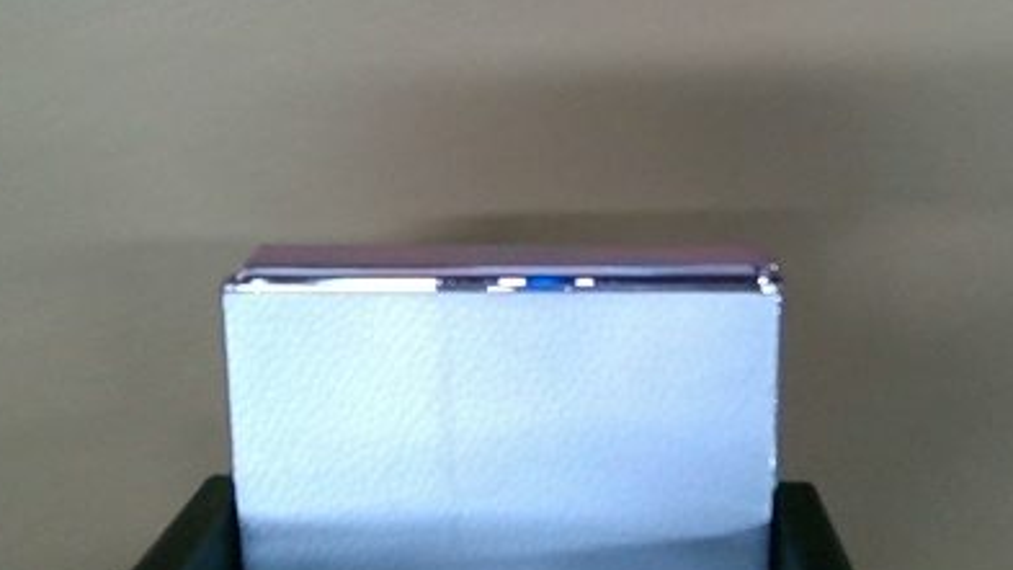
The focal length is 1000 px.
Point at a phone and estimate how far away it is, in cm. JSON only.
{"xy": [503, 450], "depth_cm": 13.0}
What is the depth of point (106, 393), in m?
0.20
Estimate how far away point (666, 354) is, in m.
0.13
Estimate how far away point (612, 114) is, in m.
0.20
